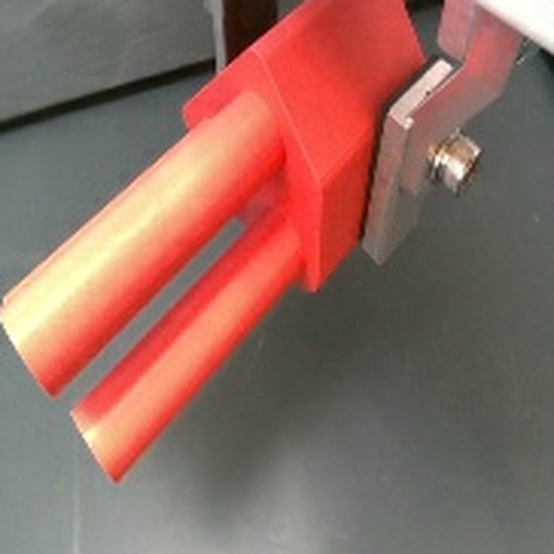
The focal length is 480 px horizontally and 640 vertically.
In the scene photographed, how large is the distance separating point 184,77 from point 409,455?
191mm

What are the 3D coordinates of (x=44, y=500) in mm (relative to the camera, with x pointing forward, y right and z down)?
(179, -86, 62)

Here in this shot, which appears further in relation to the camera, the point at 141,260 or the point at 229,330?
the point at 229,330

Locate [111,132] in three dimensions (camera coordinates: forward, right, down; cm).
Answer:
(25.5, -8.9, -5.9)

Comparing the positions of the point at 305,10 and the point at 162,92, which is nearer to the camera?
the point at 305,10

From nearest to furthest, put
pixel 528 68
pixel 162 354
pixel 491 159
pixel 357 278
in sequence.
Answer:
pixel 162 354
pixel 357 278
pixel 491 159
pixel 528 68

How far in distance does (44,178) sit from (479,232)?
215 mm

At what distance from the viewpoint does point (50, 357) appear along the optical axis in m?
0.101

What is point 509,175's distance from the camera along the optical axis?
0.221 m

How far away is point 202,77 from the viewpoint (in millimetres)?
266

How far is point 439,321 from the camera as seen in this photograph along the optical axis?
194mm

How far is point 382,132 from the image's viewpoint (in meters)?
0.124

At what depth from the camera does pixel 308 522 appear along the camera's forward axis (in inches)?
6.61

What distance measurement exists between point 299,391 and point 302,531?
38 millimetres

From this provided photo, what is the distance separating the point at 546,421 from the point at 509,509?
0.030 metres

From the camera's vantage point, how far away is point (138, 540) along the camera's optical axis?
0.170 meters

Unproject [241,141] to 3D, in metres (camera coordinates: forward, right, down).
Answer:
(0.116, -0.009, -0.025)

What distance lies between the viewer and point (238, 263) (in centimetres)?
13.3

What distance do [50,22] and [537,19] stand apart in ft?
0.830

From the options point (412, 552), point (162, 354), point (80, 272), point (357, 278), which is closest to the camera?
point (80, 272)

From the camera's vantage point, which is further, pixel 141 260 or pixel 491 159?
pixel 491 159

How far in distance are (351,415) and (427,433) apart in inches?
1.11

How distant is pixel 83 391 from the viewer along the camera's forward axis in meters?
0.195
